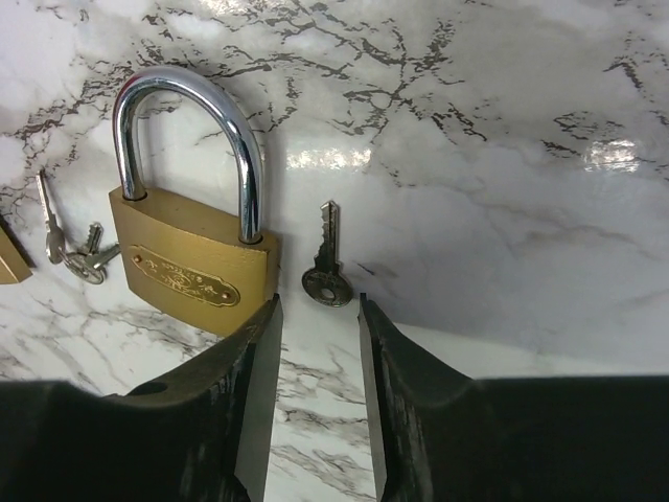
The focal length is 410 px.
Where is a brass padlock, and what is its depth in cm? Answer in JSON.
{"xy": [203, 264], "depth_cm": 14.7}
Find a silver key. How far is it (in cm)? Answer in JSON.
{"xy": [91, 246], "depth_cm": 19.7}
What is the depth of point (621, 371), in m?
0.126
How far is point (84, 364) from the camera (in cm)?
28.5
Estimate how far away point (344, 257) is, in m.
0.143
